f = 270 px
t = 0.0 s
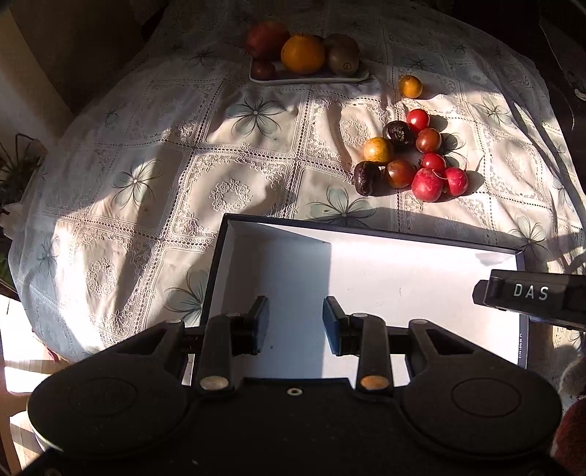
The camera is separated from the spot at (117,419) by 3.9cm.
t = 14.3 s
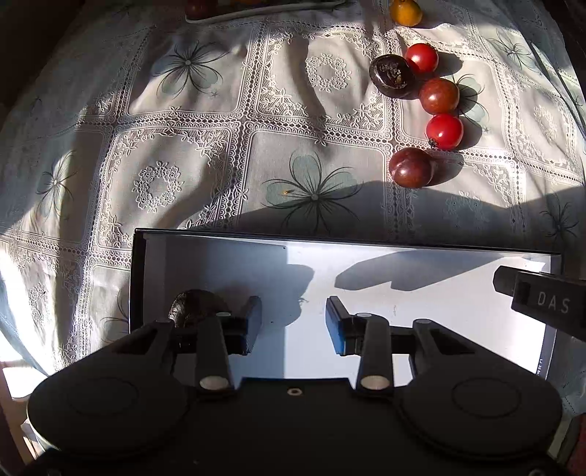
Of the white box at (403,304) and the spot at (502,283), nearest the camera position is the spot at (502,283).
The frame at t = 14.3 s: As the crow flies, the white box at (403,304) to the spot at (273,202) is 12.7cm.
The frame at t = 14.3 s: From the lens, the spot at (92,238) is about 19.7cm away.
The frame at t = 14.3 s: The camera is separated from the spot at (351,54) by 21.7cm.
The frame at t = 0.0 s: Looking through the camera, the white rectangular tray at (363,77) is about 36.2cm away.
